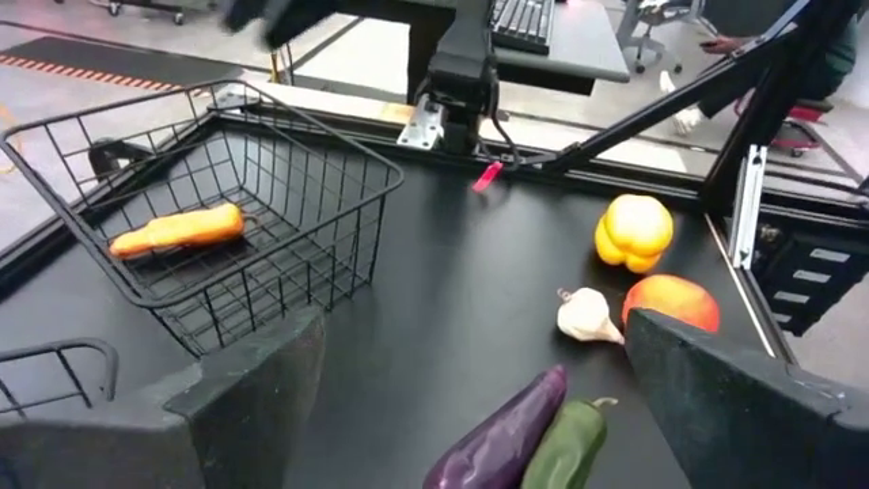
Of the eggplant at (484,462) and the carrot at (207,226), which is nearer to your fingertips? Answer in JSON.
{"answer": "eggplant"}
